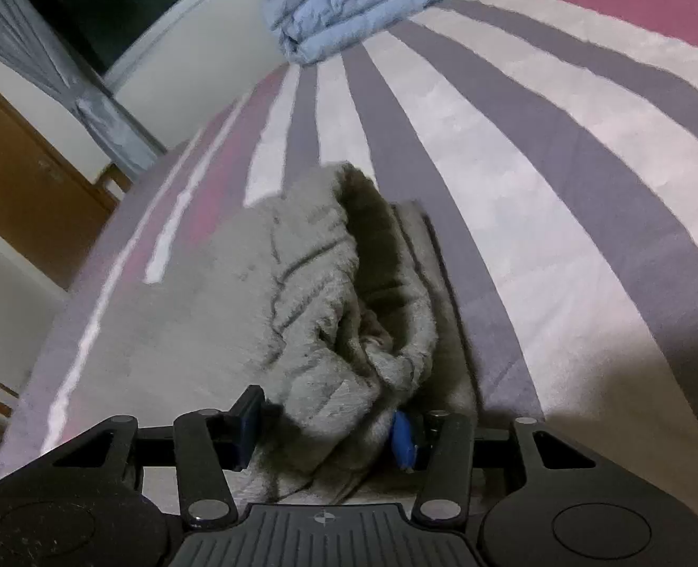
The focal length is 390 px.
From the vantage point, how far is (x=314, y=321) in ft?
0.443

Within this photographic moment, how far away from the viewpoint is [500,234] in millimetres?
204

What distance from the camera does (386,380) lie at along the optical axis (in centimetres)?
12.6

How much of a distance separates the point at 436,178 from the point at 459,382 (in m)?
0.160

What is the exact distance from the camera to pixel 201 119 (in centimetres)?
158.5

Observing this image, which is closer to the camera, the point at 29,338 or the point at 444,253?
the point at 444,253

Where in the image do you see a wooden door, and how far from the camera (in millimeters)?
(2, 163), 1437 millimeters

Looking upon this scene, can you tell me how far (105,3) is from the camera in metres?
1.168

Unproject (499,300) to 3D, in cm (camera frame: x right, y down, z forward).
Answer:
(7.3, 0.8, 18.2)

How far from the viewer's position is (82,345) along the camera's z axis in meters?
0.544

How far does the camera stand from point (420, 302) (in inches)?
6.72

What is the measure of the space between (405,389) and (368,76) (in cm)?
48.2

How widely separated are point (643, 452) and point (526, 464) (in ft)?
0.270

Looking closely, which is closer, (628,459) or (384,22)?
(628,459)

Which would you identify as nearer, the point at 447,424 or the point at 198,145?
the point at 447,424

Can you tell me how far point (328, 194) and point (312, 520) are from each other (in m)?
0.151

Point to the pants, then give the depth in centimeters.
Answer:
[345,374], 12.1 centimeters

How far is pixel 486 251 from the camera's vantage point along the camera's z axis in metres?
0.204

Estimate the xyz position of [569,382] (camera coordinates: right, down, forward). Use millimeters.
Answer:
(89, 39, 137)
